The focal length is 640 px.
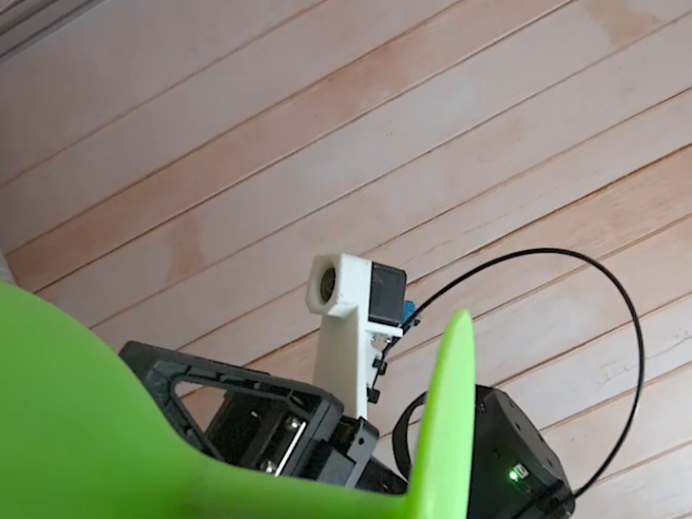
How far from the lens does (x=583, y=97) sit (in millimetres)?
675

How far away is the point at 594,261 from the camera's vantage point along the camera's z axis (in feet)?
2.220

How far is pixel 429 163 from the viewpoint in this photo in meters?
0.709

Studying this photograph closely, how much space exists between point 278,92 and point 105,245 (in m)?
0.266

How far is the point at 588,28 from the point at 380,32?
0.223 metres

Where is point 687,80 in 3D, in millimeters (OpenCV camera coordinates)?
(361, -175, 653)

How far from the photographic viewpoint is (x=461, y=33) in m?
0.695

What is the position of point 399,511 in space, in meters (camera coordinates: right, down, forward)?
(0.009, 0.039, 0.103)

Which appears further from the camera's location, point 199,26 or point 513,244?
point 199,26

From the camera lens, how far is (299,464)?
0.298 meters

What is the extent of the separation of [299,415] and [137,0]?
24.04 inches

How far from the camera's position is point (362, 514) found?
104 millimetres

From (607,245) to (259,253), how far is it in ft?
1.281

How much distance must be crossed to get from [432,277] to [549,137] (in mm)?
192

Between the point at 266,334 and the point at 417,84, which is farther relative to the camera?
the point at 266,334

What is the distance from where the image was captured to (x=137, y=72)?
2.510 feet

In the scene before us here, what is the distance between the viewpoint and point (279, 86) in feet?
2.413

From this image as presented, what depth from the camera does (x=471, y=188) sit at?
70.2cm

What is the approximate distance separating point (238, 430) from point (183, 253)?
0.488 metres

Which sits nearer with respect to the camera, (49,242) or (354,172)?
(354,172)

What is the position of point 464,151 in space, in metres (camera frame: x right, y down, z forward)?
(0.133, -0.109, 0.701)
